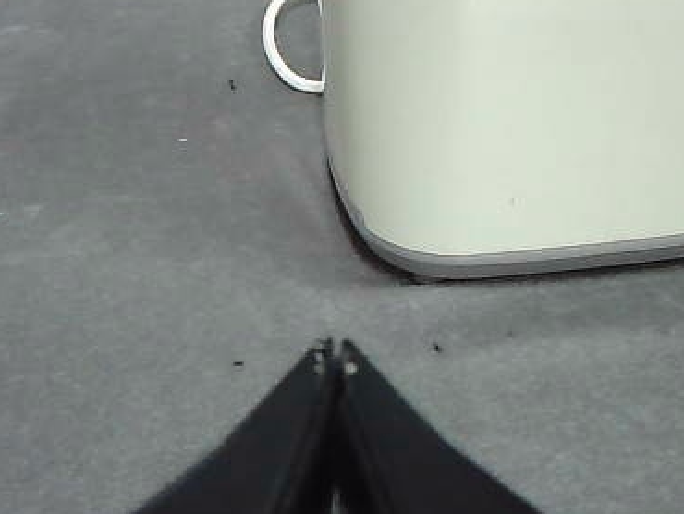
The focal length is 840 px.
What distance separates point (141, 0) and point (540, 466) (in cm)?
49.6

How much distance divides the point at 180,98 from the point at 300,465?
42.3 centimetres

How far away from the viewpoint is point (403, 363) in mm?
306

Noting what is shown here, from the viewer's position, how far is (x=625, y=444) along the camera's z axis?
0.27 m

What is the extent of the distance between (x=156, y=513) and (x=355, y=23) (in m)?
0.23

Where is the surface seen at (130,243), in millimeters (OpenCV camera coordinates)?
(-95, -6, 375)

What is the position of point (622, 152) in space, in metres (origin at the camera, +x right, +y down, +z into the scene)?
(0.099, -0.037, 0.297)

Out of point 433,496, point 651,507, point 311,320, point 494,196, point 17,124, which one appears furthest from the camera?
point 17,124

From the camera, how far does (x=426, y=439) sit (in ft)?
0.33

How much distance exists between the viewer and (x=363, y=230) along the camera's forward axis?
335 millimetres

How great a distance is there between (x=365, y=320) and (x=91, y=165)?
0.19 metres

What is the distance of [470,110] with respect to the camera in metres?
0.28

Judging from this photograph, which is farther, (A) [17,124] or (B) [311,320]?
(A) [17,124]

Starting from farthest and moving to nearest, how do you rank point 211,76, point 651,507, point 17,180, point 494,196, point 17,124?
point 211,76 → point 17,124 → point 17,180 → point 494,196 → point 651,507

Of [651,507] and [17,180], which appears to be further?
[17,180]

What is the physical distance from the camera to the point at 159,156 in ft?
1.43

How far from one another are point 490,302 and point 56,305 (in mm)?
174

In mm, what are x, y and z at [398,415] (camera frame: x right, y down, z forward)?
(7, 19, 105)

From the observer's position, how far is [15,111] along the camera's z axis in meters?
0.49

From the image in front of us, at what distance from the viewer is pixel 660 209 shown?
1.038ft

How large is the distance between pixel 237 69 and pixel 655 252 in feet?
0.96

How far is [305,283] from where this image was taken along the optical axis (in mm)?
345

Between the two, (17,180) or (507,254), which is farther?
(17,180)
